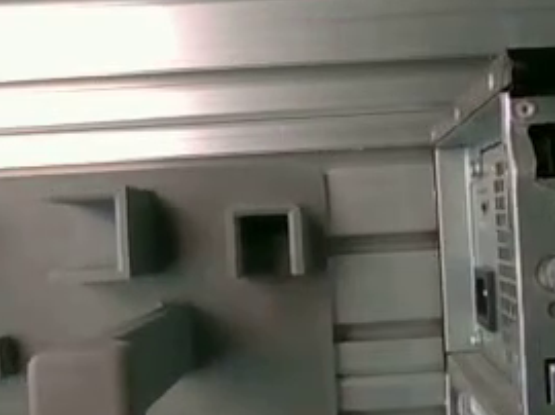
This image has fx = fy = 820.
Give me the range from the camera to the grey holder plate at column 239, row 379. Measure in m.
0.367 meters.
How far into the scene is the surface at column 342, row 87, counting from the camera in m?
0.372 meters.
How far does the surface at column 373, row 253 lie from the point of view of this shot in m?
0.370 meters.
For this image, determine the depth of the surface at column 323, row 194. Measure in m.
0.369 meters.
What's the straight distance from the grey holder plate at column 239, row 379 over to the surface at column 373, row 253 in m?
0.082 meters.
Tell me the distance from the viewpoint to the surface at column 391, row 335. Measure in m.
0.369 meters.
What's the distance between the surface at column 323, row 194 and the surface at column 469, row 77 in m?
0.086 meters.
